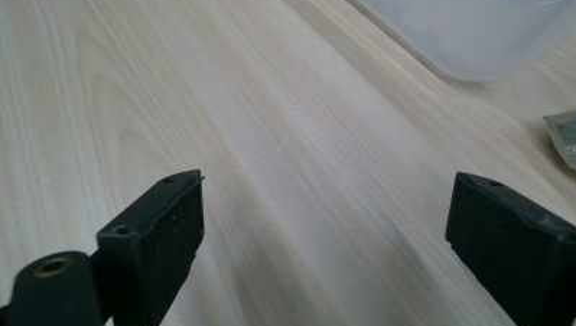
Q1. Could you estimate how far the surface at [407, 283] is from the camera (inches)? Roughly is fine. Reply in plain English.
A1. Relative to the camera, the surface at [407, 283] sits at a depth of 4 in.

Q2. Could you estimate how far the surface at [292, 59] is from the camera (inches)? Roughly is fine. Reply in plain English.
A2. Relative to the camera, the surface at [292, 59] sits at a depth of 7 in.

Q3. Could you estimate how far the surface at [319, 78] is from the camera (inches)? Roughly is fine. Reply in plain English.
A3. Relative to the camera, the surface at [319, 78] sits at a depth of 6 in.

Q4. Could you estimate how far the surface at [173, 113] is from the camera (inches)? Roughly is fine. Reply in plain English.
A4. Relative to the camera, the surface at [173, 113] sits at a depth of 6 in.

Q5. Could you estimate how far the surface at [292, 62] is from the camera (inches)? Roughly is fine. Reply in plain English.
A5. Relative to the camera, the surface at [292, 62] sits at a depth of 7 in.

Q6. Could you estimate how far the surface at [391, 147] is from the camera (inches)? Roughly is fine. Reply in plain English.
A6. Relative to the camera, the surface at [391, 147] sits at a depth of 5 in.

